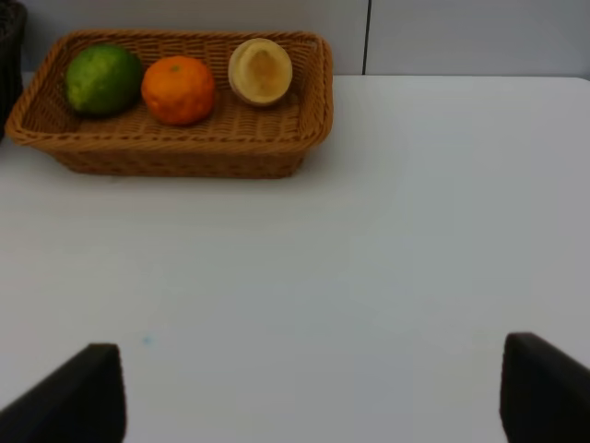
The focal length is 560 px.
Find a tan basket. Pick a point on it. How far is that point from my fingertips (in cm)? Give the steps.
Where the fingertips would meet: pixel (308, 363), depth ≈ 12.0 cm
Tan basket: pixel (185, 149), depth ≈ 53.4 cm
Ahead = object depth - fingertip depth = 53.4 - 12.0 = 41.4 cm
Right of the fingertips ≈ -10.8 cm
Down from the fingertips ≈ -10.1 cm
Straight-line distance = √(ahead² + right² + down²) = √(41.4² + (-10.8)² + (-10.1)²) = 44.0 cm
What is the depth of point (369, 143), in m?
0.640
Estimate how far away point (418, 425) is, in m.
0.405
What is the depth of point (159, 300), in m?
0.481
